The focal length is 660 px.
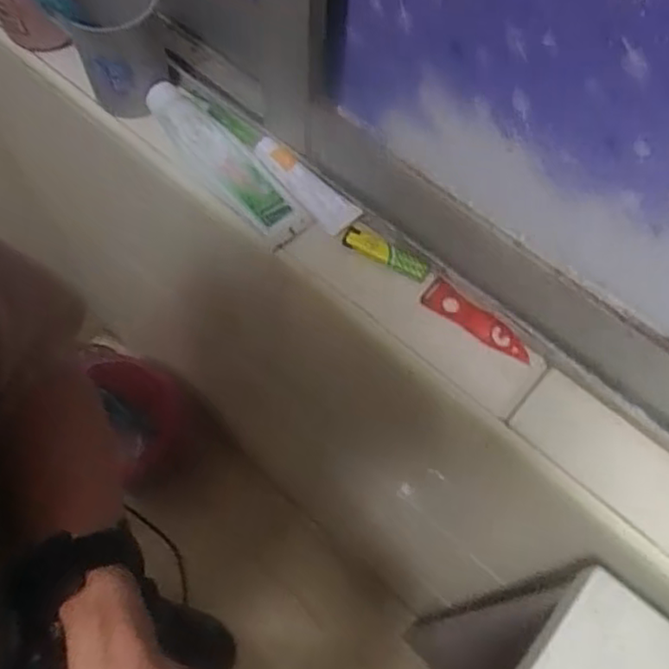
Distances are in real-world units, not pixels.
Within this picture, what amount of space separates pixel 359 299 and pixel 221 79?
0.267 meters

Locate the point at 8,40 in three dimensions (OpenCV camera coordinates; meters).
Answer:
(-0.319, -0.288, 0.648)

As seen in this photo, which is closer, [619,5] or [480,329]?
[619,5]

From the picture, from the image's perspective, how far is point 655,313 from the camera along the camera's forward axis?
1.503ft

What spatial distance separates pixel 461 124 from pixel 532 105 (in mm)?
61

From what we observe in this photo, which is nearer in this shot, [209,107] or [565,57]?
[565,57]

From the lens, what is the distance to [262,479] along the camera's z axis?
1291mm

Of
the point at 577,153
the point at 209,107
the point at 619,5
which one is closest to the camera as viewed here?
the point at 619,5

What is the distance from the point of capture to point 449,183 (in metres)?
0.502

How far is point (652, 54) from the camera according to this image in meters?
0.343

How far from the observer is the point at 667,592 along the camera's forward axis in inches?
19.75

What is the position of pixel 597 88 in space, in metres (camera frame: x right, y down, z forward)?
(0.149, -0.139, 0.374)

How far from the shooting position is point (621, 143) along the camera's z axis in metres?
0.388

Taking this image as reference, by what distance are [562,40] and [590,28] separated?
1.9 cm

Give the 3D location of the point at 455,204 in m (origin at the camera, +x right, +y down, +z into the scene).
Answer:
(0.094, -0.100, 0.511)

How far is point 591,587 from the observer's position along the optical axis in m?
0.478

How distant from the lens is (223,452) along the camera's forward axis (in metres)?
1.285

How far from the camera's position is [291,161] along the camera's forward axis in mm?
592

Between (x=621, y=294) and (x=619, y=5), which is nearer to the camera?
(x=619, y=5)

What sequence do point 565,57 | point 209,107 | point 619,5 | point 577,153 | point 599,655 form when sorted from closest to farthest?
point 619,5 < point 565,57 < point 577,153 < point 599,655 < point 209,107

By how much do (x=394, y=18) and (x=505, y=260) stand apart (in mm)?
195

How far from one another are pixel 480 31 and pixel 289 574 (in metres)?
1.099

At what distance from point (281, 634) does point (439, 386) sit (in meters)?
0.885
